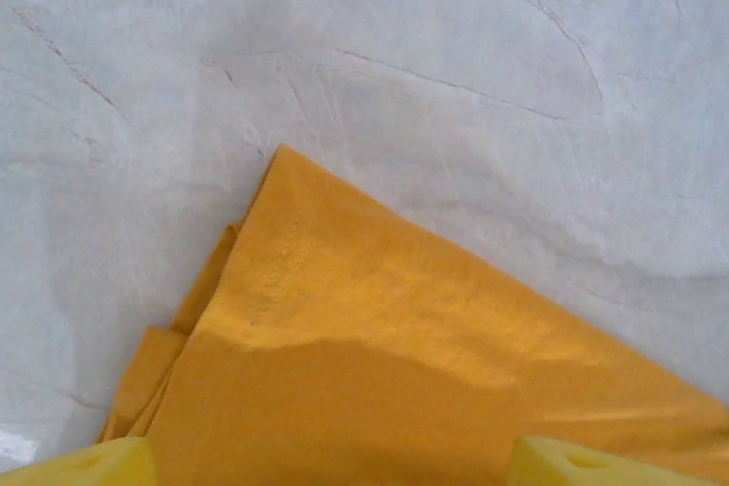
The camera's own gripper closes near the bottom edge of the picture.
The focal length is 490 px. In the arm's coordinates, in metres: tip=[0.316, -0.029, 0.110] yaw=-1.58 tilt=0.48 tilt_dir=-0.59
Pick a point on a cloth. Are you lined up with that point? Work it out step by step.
Cloth: pixel (410, 413)
Where the gripper would land: (261, 358)
Offset right in the image ≈ 0.058 m
Offset up in the image ≈ -0.025 m
Image right, in the arm's axes = (cos(yaw), sin(yaw)) = (cos(-1.58), sin(-1.58)) = (-0.009, -1.000)
Image up, in the arm's axes = (-sin(yaw), cos(yaw)) = (1.000, -0.009)
Move = offset right × image right + offset up × image up = 0.058 × (-0.009, -1.000) + (-0.025) × (1.000, -0.009) = (-0.026, -0.058) m
New position = tip + move = (0.316, -0.029) + (-0.026, -0.058) = (0.290, -0.087) m
Distance to move = √((-0.026)² + (-0.058)²) = 0.064 m
Lined up (within 0.02 m)? 0.064 ≥ 0.02, so no
